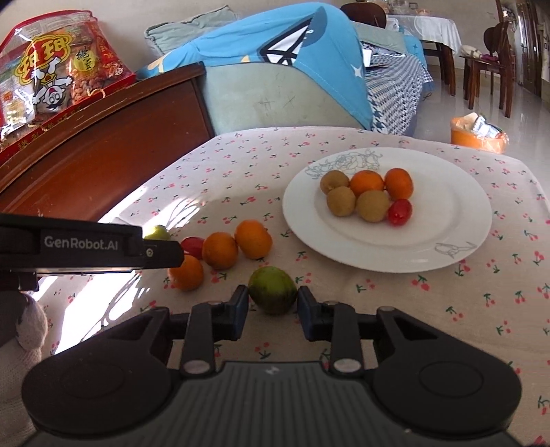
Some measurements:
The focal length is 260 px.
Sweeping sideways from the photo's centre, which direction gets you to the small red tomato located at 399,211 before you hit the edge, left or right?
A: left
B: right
B
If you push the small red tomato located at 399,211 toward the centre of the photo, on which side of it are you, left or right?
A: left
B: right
B
